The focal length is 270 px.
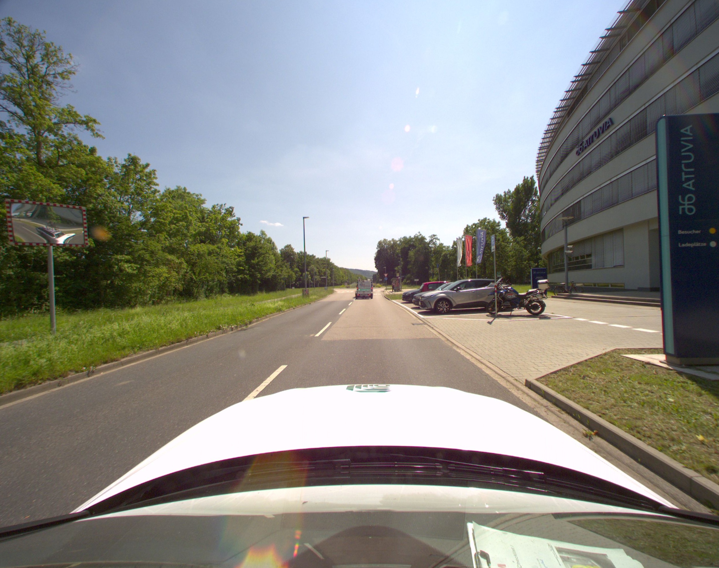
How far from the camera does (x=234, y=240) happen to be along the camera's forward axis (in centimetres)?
4123

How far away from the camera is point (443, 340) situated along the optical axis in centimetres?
706

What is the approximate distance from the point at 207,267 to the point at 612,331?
34.4 m

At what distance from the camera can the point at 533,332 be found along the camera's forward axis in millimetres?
7323

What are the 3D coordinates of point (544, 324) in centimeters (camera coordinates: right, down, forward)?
(562, 130, 838)

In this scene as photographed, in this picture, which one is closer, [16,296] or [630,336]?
[630,336]

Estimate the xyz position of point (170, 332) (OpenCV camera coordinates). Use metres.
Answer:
(-5.64, 1.43, 7.81)

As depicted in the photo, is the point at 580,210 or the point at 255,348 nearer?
the point at 255,348

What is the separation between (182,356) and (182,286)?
2409 cm

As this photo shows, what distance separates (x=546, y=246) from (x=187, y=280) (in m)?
42.6

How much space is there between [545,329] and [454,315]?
4.14 metres

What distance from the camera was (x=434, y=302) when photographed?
12.5 m

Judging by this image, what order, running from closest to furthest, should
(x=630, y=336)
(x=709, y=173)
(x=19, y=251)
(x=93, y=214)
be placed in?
(x=709, y=173) → (x=630, y=336) → (x=19, y=251) → (x=93, y=214)

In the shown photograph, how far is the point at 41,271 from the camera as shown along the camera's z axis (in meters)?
17.1

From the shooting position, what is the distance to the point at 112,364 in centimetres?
562

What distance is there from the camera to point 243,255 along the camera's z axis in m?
38.9

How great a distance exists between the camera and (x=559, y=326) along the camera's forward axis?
7991mm

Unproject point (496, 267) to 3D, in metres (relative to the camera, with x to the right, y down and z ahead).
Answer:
(25.02, -2.74, 50.97)

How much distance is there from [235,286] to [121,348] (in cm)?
3275

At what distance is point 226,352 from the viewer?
652cm

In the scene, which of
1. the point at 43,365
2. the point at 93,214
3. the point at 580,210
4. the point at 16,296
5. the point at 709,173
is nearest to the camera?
the point at 709,173

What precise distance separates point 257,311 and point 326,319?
4017 mm

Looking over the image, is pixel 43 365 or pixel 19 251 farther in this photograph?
pixel 19 251
